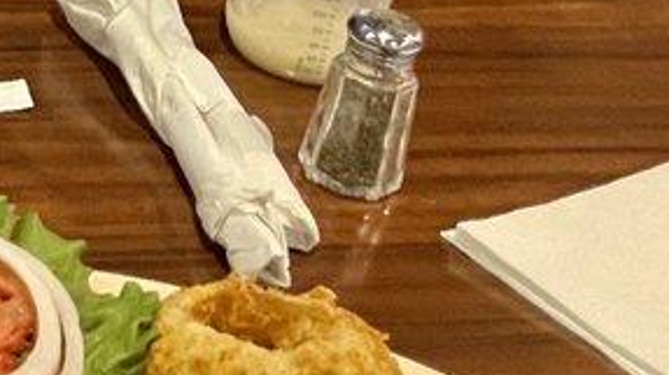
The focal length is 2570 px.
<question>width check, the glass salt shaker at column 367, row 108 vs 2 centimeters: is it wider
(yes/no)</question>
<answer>yes</answer>
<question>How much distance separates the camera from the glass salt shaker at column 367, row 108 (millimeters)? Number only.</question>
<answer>1027</answer>
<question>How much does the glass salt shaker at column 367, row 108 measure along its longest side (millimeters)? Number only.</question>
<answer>76</answer>
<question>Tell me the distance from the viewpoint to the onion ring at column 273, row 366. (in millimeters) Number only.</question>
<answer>825</answer>
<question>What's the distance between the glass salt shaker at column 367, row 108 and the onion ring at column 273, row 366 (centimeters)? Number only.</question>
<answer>23.3</answer>
